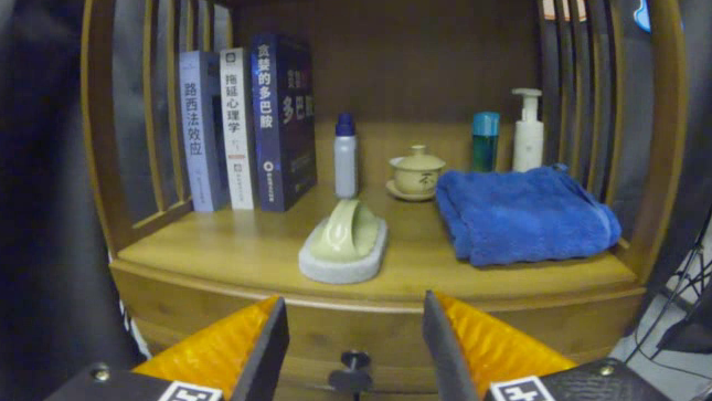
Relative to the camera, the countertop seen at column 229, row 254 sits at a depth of 36.7 centimeters.
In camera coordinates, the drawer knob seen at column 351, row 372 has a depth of 28.1 centimeters.
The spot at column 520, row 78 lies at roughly 53.3 centimeters from the camera.
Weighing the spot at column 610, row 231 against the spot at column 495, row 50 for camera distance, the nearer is the spot at column 610, row 231.
